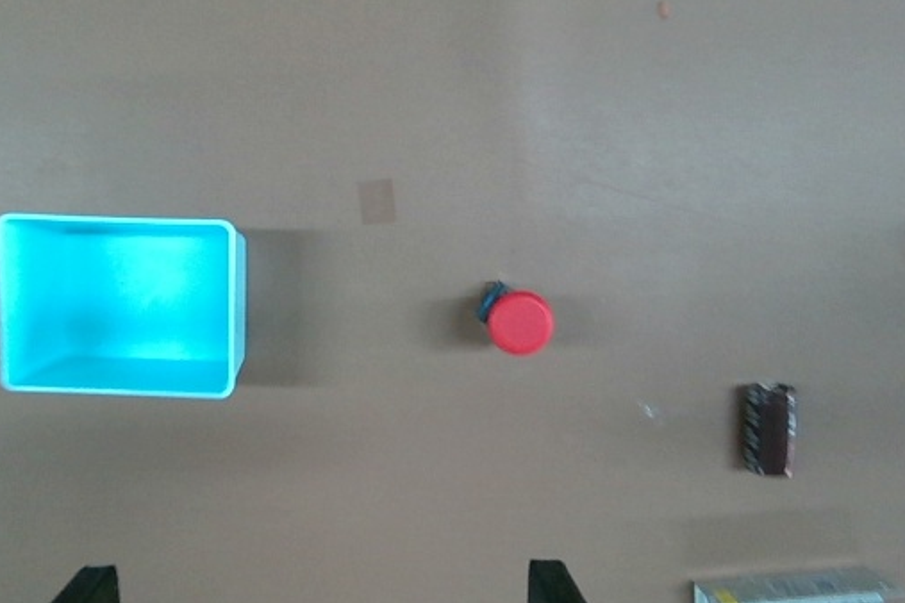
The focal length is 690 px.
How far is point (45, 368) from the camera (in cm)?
45.4
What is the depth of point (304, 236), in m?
0.477
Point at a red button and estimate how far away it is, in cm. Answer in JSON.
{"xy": [522, 323], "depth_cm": 40.7}
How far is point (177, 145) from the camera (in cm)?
47.0
